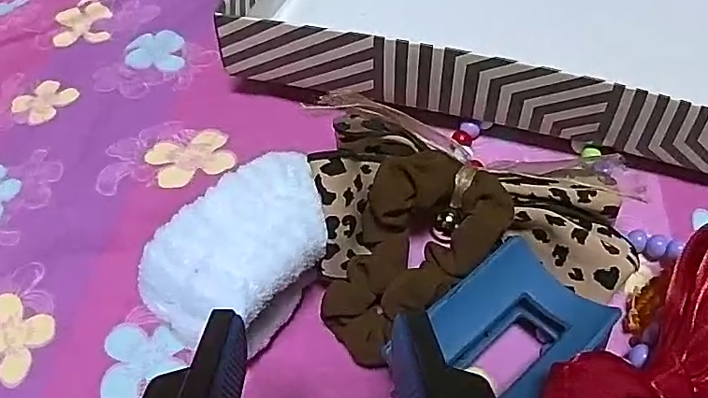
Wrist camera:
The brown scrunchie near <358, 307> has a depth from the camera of 19.4cm.
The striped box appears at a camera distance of 22.5cm.
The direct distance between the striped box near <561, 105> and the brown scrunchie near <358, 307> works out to 12.0cm.
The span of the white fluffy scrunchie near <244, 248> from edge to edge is 7.0cm.
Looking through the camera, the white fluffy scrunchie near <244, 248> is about 18.4cm away.
